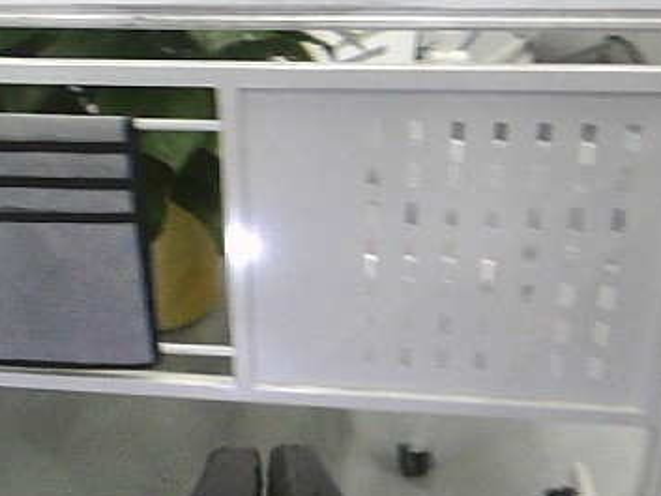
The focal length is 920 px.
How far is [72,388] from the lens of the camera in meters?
1.035

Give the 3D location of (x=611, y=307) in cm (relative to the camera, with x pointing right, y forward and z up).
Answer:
(28.1, 95.6, -6.1)

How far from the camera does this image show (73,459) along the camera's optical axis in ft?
4.983

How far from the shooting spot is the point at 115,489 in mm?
1455

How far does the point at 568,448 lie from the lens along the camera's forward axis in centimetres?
157.2

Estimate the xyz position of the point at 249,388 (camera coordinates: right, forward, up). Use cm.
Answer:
(-9.0, 102.2, -15.7)

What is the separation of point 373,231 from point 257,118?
162mm

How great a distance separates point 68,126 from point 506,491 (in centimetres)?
93.2

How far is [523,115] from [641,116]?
0.335 ft

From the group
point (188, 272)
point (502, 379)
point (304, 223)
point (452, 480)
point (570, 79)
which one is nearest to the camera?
point (570, 79)

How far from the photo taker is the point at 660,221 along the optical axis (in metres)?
0.909

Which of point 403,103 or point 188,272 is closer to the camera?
point 403,103

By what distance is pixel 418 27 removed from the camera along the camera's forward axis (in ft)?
2.744

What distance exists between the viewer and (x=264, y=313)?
984 mm

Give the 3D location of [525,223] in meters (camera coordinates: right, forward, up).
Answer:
(0.188, 0.919, 0.023)

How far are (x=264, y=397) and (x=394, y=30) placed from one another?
1.391ft

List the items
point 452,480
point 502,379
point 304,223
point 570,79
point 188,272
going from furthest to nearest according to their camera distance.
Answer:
1. point 188,272
2. point 452,480
3. point 502,379
4. point 304,223
5. point 570,79

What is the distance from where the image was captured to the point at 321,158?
2.952 ft

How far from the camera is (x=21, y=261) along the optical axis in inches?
37.68

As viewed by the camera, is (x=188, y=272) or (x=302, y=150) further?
(x=188, y=272)

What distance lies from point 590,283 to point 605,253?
35 mm

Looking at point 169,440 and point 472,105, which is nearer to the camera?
point 472,105

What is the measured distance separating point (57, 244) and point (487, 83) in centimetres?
45.7
